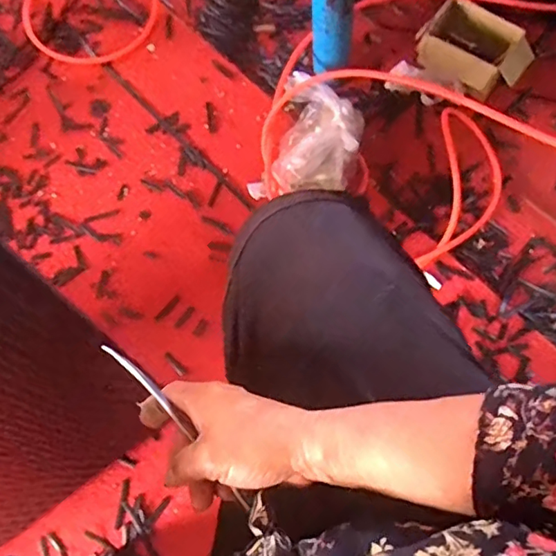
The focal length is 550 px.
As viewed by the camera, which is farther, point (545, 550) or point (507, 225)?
point (507, 225)

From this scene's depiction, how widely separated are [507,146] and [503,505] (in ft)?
2.380

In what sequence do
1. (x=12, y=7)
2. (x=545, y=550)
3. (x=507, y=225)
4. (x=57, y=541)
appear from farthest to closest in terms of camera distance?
(x=12, y=7) > (x=507, y=225) > (x=57, y=541) > (x=545, y=550)

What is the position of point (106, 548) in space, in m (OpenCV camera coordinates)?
(-0.233, 0.366, 0.739)

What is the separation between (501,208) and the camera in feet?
2.828

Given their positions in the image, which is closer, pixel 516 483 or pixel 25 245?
pixel 516 483

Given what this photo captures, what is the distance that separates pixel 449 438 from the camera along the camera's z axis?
11.44 inches

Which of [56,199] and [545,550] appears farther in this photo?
[56,199]

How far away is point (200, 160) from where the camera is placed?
90.5cm

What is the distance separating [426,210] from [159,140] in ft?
1.513

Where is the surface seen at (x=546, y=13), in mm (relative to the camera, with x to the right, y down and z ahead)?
(445, -438, 904)

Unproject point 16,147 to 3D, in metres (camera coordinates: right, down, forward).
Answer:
(-0.450, -0.224, 0.939)

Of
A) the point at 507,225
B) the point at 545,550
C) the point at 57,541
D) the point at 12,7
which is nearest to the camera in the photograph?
the point at 545,550

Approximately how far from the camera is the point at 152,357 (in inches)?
32.38

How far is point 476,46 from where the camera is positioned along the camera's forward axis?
3.110ft

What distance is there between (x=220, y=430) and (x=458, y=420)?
0.432 ft

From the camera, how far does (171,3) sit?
100.0 cm

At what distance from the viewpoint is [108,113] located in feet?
3.104

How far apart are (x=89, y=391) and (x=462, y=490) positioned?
1.280ft

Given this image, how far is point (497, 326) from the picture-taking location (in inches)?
31.50

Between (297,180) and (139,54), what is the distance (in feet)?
1.287

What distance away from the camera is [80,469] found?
21.89 inches

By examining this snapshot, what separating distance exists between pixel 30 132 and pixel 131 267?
0.320 meters
